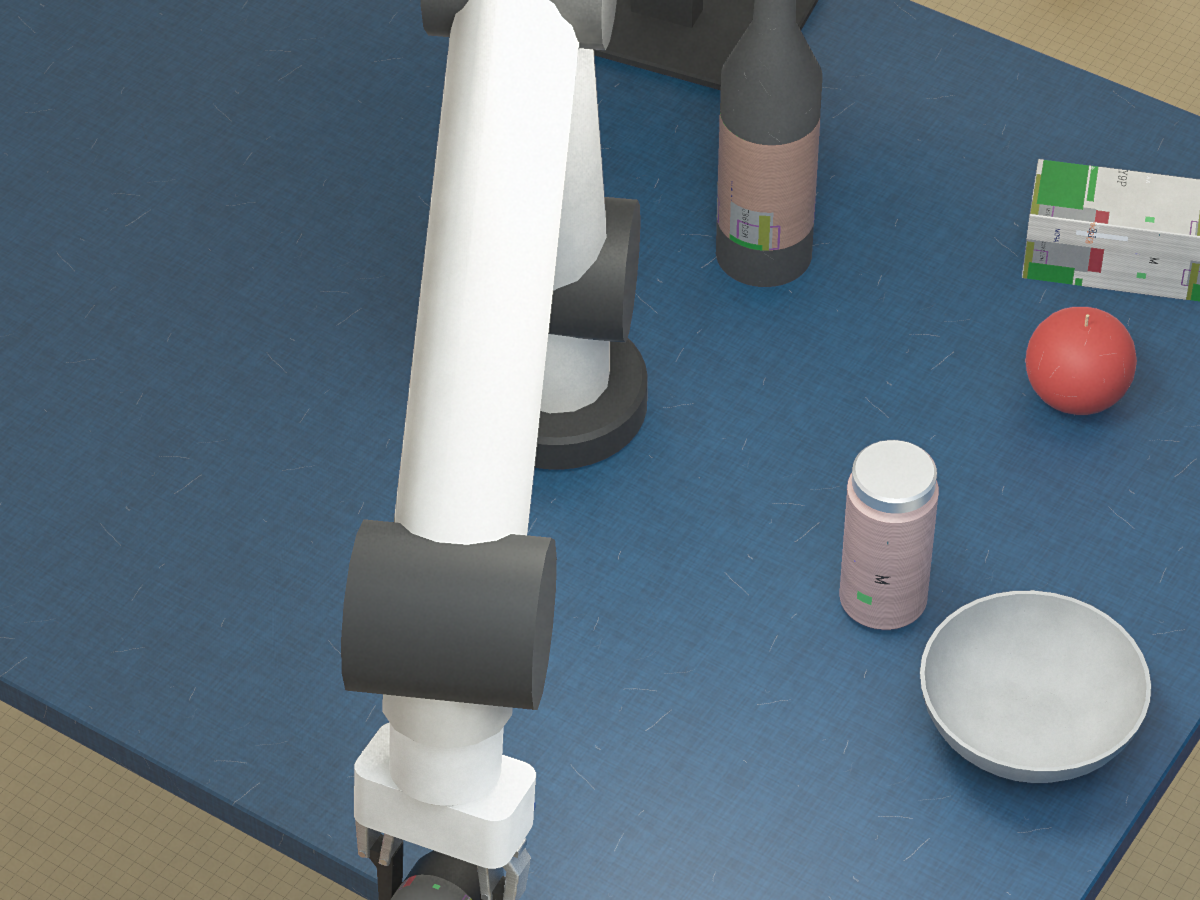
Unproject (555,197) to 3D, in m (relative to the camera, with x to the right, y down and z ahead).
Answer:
(-0.027, -0.153, 2.090)

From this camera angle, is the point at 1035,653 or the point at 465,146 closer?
the point at 465,146

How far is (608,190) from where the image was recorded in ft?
9.063

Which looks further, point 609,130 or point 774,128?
point 609,130

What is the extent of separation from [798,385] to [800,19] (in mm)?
412

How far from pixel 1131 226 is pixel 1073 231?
1.76 inches

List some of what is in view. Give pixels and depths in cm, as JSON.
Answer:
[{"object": "jar", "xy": [888, 534], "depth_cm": 237.3}]

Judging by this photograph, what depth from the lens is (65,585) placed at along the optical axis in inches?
97.92

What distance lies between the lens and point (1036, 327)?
2658 millimetres

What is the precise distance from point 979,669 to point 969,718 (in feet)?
0.132

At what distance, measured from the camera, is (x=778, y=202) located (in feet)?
8.602

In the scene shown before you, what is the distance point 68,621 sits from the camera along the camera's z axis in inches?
97.03

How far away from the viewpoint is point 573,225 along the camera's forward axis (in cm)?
237.2

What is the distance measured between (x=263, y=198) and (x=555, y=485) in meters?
0.388

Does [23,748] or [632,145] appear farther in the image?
[23,748]

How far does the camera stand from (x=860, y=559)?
2.405 metres

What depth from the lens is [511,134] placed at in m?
2.074

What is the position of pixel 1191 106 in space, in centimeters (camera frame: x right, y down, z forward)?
(71.4, -41.5, 415.9)
